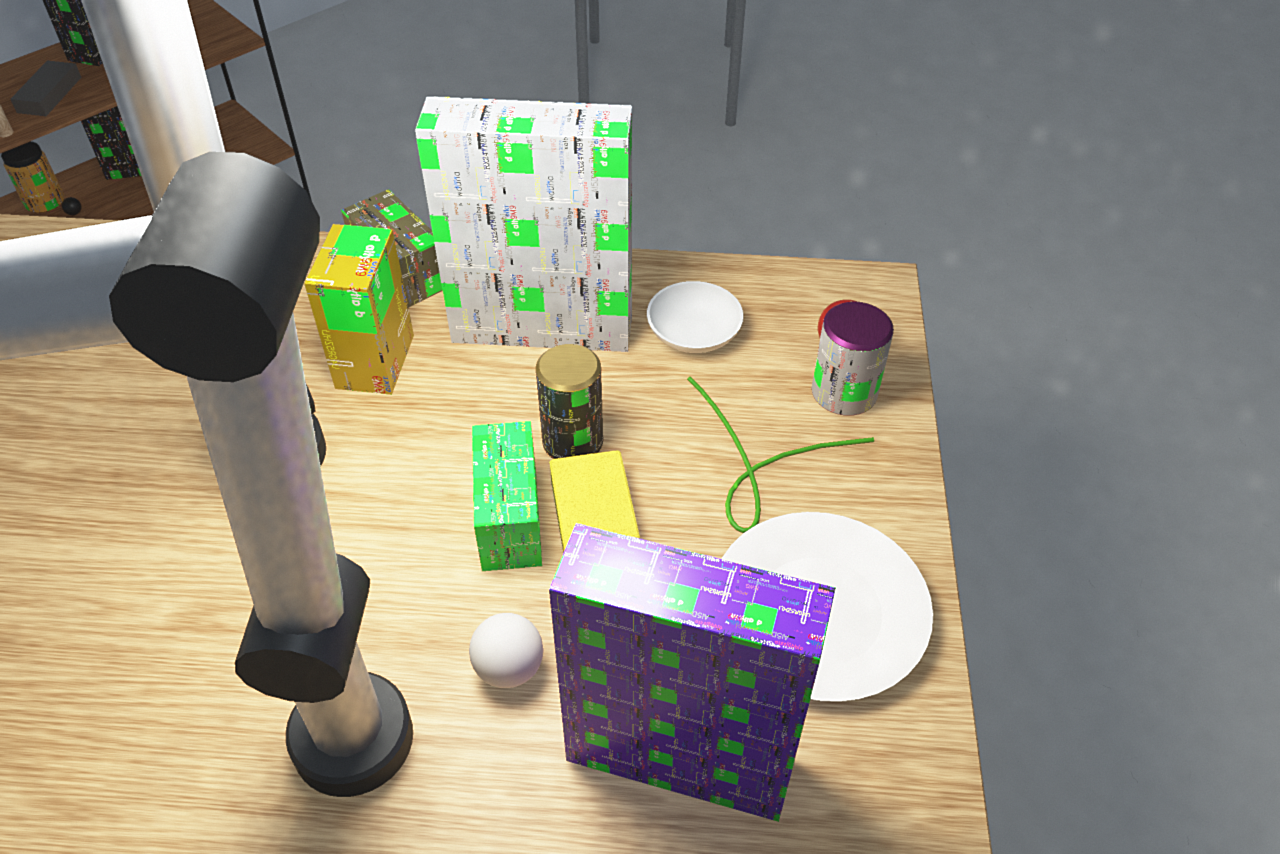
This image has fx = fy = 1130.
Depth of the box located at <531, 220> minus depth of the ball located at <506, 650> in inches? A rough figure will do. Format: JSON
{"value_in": 7}
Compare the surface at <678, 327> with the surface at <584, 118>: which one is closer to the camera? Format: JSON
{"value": "surface at <584, 118>"}
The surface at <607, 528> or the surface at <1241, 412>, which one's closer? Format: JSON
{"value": "surface at <607, 528>"}
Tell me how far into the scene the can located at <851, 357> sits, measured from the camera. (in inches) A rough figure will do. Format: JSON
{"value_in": 46}
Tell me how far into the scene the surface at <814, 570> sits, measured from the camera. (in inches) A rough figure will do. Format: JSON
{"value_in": 44}
